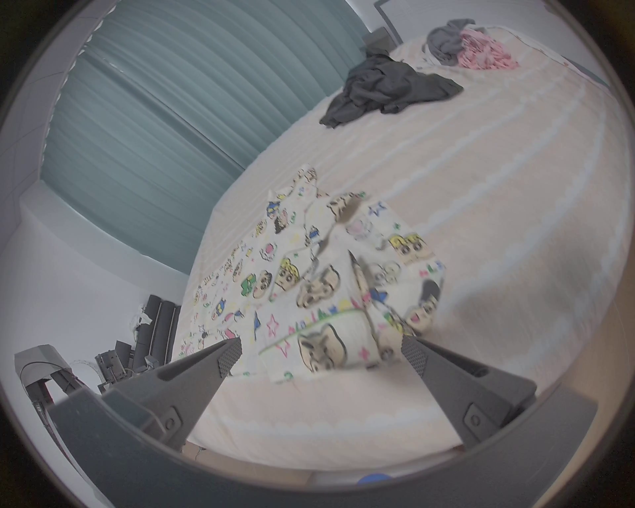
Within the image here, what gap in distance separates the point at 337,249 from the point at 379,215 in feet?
0.228

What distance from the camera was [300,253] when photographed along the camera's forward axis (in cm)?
25.5

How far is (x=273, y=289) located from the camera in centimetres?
23.9

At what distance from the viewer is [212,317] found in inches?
14.23

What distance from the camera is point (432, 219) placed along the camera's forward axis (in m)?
0.161

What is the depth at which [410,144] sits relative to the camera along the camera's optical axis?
0.231 meters

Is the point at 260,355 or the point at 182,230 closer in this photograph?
the point at 260,355

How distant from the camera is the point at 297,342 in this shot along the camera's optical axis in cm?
14.3

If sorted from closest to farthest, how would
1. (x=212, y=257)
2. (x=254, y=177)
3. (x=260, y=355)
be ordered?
(x=260, y=355), (x=212, y=257), (x=254, y=177)

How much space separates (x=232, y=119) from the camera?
1.075 meters

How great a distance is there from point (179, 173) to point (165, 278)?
1.337m

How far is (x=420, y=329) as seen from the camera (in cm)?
12.2

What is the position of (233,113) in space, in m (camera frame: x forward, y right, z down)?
(1.044, -0.672, -1.125)

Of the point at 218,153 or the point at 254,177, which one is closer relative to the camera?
the point at 254,177

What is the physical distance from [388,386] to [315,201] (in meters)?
0.255

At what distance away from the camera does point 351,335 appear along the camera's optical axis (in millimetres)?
115

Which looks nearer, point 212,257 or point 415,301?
point 415,301

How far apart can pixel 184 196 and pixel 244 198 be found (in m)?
1.287

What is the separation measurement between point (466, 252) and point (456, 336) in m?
0.074

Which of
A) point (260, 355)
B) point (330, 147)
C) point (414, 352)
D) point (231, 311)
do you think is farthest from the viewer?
point (330, 147)

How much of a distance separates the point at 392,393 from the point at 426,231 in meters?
0.157

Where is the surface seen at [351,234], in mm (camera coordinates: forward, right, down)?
(211, 43, -24)

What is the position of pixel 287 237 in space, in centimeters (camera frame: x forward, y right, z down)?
(31.1, -5.5, -3.0)
